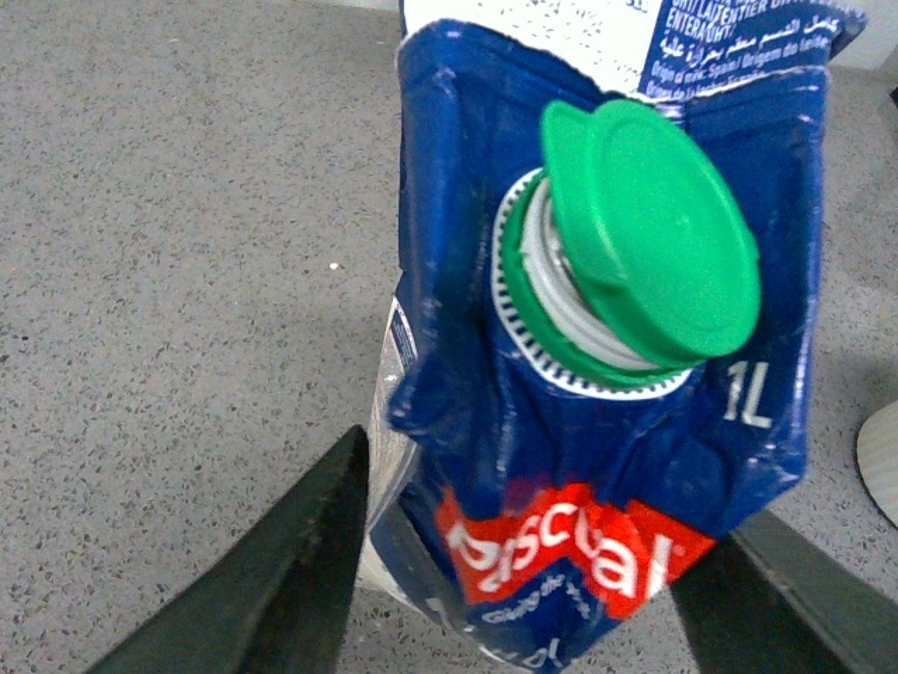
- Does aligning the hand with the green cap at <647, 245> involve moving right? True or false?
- true
